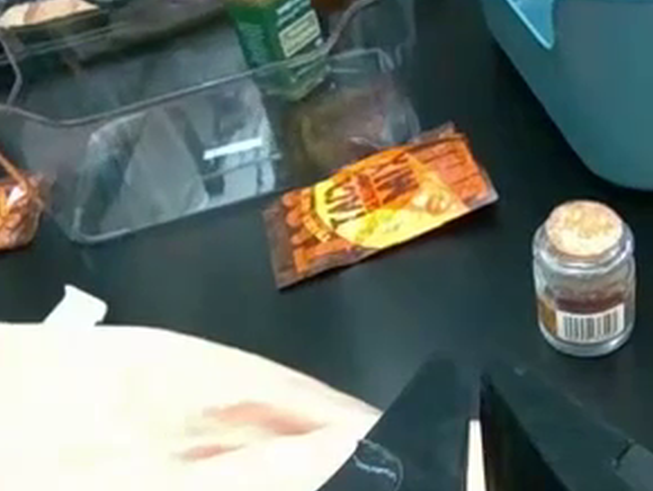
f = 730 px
Q: Shove the pinkish-topped jar toward the crinkly foil packet located at (381, 201): does it go right or left in this picture?
A: left
Q: If this photo were flipped horizontally, left to right, would the pinkish-topped jar be on the left or right side of the crinkly foil packet located at (381, 201)?
A: left
